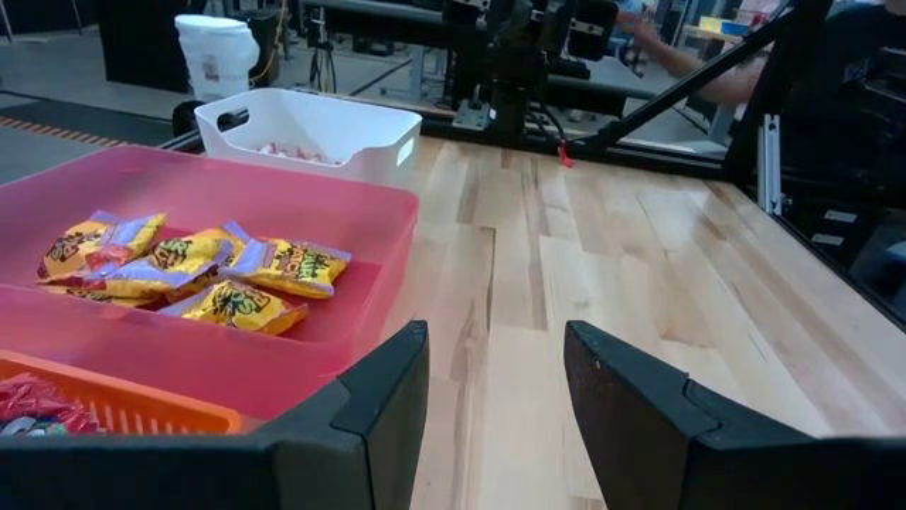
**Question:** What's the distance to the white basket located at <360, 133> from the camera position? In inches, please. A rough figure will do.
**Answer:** About 21in.

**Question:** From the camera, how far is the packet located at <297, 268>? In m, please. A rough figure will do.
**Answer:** Depth: 0.33m.

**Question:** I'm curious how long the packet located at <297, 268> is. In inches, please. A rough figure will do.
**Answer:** Probably 3in.

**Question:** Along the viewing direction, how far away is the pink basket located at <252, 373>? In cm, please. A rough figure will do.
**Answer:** About 22cm from the camera.

